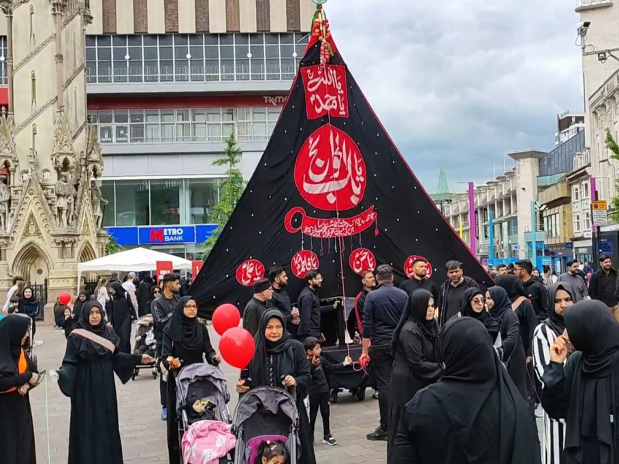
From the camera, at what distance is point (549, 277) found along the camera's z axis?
25525 millimetres

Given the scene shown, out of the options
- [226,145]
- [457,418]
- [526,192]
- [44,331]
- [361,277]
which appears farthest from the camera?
[526,192]

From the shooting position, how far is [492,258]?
56556 millimetres

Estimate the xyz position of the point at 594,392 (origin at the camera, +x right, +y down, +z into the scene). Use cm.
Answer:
(147, 83, 392)

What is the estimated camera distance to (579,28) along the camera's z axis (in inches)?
988

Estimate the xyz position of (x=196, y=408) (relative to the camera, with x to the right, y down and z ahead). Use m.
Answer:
(-0.98, 1.53, 6.64)

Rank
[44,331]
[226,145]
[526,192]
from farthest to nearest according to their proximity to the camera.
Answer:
[526,192] > [226,145] > [44,331]

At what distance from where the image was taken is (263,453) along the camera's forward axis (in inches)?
222

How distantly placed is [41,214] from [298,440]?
2268 cm

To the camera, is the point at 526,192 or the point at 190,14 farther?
the point at 526,192

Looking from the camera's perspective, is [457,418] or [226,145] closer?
[457,418]

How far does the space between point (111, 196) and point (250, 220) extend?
38.8m

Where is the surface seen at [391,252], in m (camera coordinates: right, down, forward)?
(1.04, 0.27, 9.74)

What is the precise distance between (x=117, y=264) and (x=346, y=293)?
42.4 feet

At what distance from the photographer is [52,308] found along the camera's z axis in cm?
2607

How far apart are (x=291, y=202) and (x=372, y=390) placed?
11.3ft

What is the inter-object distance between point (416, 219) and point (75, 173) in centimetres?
2078

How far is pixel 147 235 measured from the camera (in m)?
46.7

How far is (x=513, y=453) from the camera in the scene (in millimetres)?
3148

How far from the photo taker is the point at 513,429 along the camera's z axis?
124 inches

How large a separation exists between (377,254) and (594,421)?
589 centimetres

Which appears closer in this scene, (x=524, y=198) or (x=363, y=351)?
(x=363, y=351)

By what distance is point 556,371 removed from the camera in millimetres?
4129
